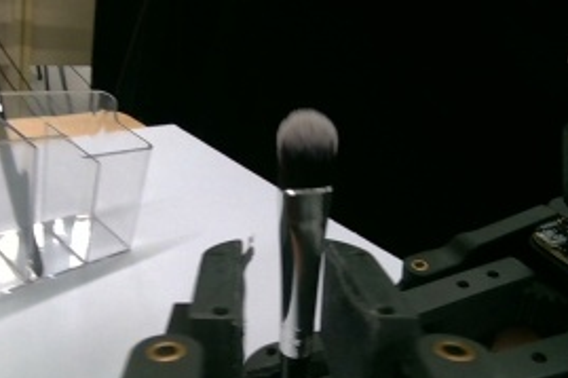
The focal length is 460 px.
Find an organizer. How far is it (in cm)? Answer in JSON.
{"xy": [26, 176], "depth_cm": 24.1}
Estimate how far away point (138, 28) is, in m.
1.294
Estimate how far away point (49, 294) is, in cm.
28.6
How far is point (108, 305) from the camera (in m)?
0.294
